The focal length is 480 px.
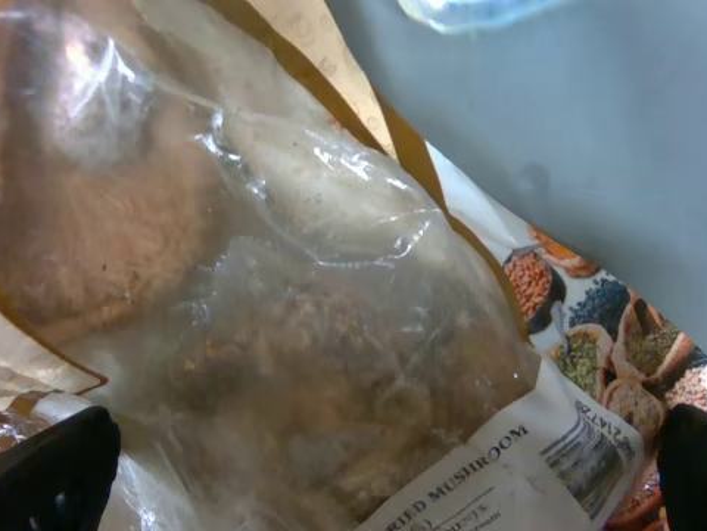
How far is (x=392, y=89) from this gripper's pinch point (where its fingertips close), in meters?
0.07

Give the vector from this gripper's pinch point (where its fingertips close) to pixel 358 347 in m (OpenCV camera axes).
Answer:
(-0.002, -0.020, -0.014)

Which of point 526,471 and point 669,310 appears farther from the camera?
point 669,310

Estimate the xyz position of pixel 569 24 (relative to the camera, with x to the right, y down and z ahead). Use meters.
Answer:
(0.043, -0.048, 0.094)

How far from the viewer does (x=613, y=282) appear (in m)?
0.09

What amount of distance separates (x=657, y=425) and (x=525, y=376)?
0.02 metres

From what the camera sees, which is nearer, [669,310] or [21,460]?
[21,460]

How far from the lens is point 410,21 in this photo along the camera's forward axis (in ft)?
0.31

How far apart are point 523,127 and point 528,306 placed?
1.48 inches

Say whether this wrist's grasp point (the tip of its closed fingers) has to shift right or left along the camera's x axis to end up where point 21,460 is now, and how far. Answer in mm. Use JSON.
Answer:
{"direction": "left", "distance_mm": 53}

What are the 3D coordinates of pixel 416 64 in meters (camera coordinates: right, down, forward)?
(0.013, -0.041, 0.096)

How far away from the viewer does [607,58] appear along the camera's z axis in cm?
9.5

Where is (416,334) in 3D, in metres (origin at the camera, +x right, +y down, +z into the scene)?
(0.011, 0.012, 0.080)

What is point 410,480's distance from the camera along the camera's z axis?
0.259ft

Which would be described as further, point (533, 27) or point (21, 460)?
point (533, 27)

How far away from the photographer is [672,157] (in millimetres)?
97

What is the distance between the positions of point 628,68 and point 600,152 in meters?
0.02

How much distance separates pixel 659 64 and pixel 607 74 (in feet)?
0.04

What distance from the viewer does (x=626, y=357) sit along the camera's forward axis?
0.09m

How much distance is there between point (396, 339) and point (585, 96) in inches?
2.52

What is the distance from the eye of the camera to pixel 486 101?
3.82 inches

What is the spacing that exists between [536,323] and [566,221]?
2.7cm

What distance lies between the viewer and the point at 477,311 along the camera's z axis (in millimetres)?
80

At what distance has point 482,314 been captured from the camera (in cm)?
8.1
